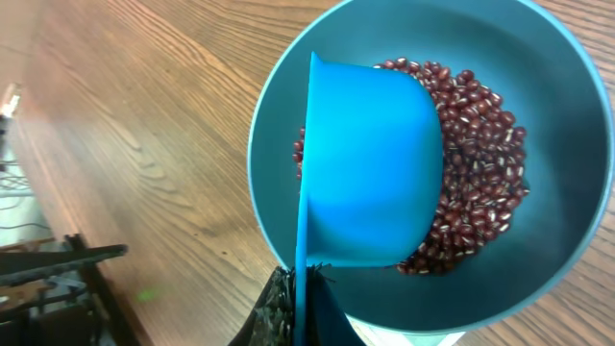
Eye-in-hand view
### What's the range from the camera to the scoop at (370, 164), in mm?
104 millimetres

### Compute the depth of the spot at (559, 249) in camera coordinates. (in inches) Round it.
5 inches

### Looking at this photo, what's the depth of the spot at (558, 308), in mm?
191 millimetres

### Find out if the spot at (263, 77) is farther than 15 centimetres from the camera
yes

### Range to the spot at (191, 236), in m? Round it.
0.36 metres

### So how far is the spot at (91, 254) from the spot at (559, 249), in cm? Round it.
24 centimetres

